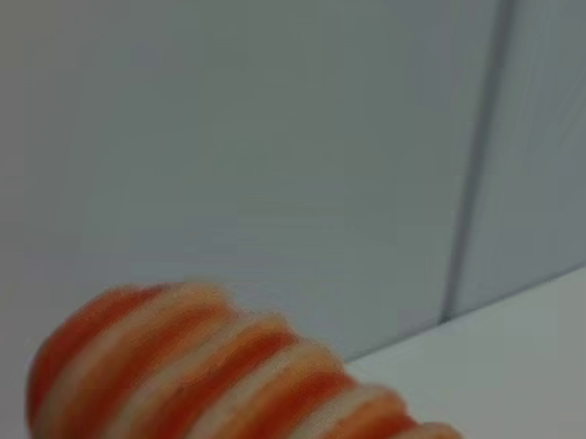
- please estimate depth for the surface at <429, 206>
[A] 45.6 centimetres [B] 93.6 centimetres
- [A]
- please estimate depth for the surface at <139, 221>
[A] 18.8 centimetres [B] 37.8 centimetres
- [B]
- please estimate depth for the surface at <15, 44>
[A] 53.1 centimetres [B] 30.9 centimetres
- [B]
